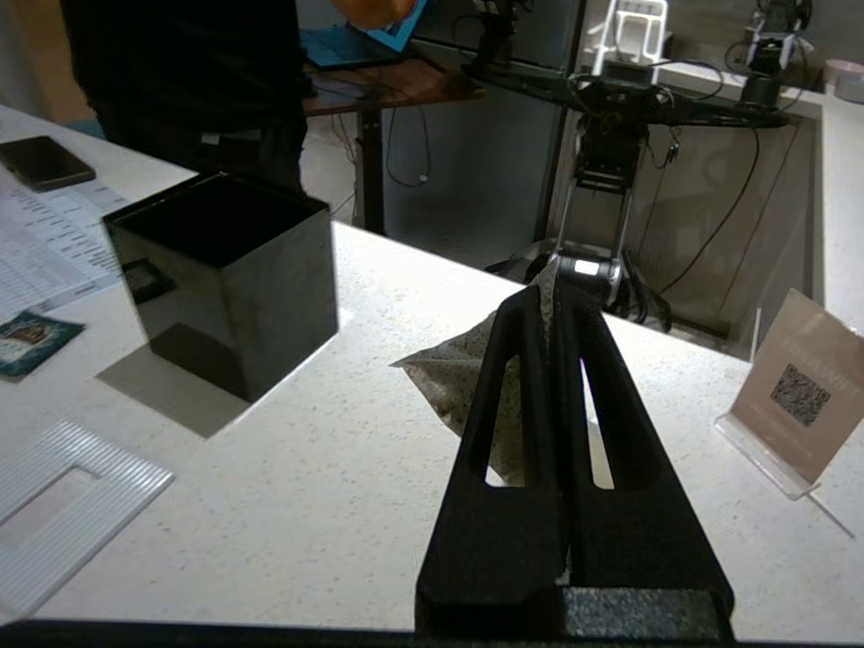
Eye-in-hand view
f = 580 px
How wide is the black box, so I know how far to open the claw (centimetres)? 19.1 cm
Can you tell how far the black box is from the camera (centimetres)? It's roughly 57.8 cm from the lens.
